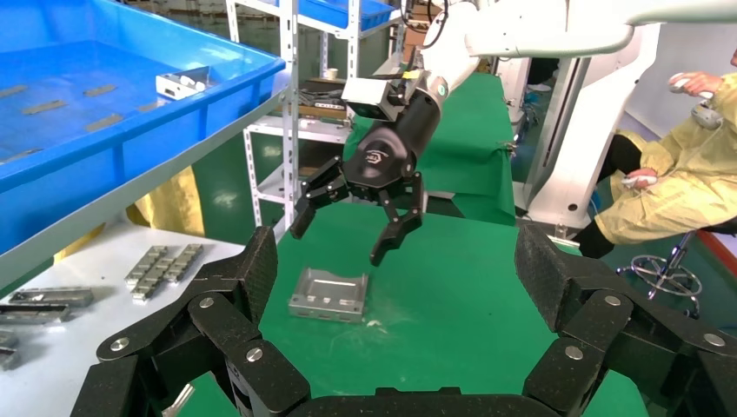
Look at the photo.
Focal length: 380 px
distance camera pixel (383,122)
407 mm
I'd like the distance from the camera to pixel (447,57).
465 mm
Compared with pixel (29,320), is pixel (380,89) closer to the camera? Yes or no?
yes
